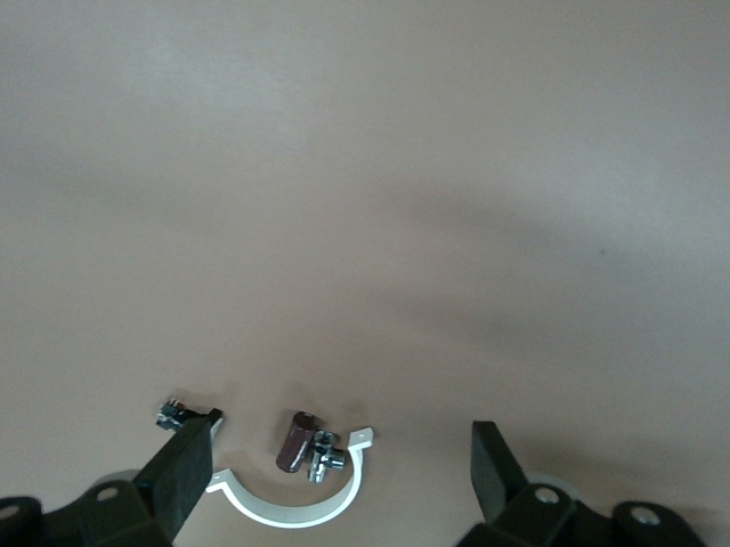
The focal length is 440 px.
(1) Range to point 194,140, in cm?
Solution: Around 40.3 centimetres.
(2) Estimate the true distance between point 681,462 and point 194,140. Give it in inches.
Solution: roughly 25.0 inches
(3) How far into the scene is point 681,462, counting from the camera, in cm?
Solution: The depth is 51.0 centimetres.
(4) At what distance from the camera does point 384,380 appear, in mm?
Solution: It's roughly 476 millimetres from the lens.
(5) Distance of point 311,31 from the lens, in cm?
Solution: Its depth is about 37.8 centimetres.
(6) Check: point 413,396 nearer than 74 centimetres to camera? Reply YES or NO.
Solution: YES.
